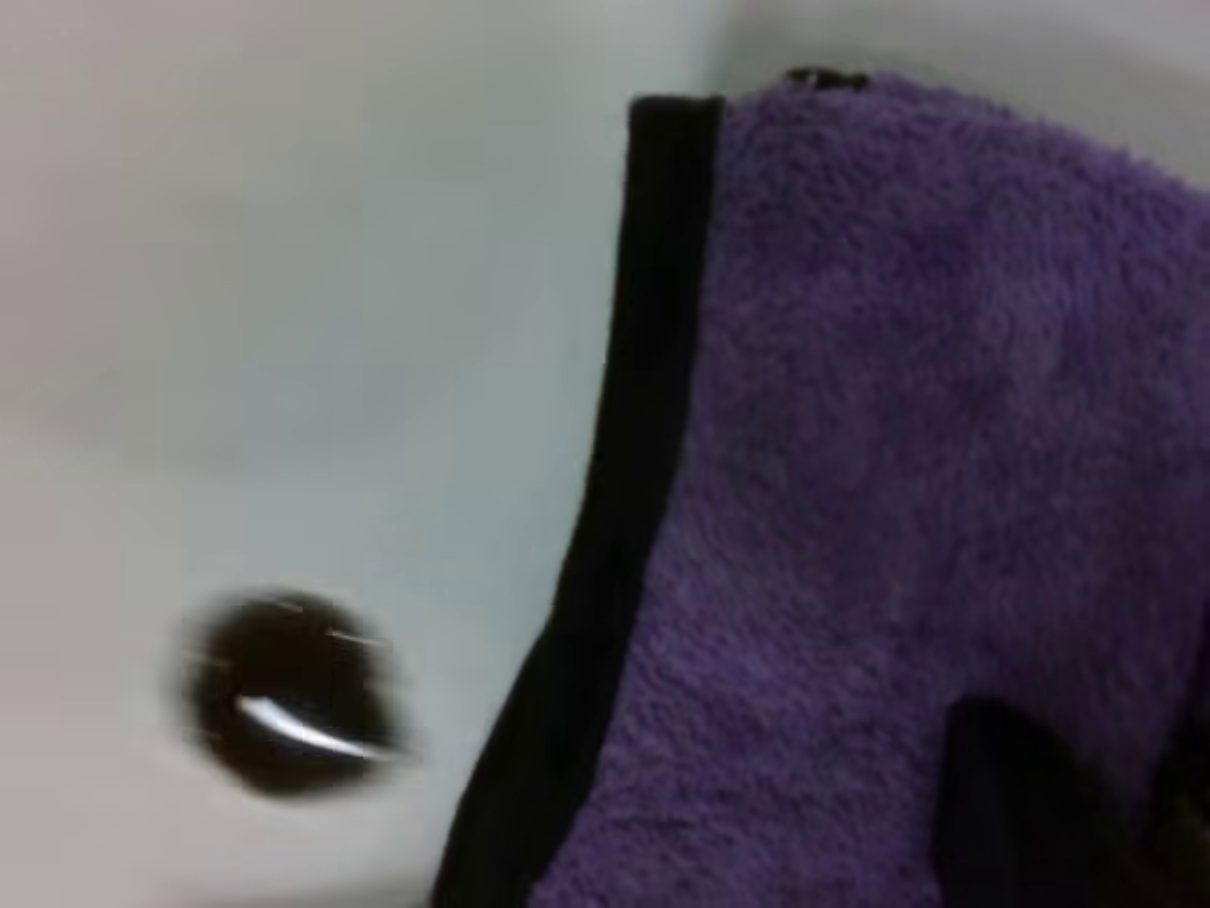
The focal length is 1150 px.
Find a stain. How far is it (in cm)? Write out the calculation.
Position in the image: (290, 691)
Opposite edges: (263, 593), (313, 795)
Size in the image = √((313 − 263)² + (795 − 593)²) = 208 px
Actual size ≈ 2.7 cm
Depth = focal length × actual size / size in the image = 1150 × 2.7 / 208 = 14.9 cm
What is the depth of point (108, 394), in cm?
14.4
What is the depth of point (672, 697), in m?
0.124
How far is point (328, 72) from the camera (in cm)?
13.2
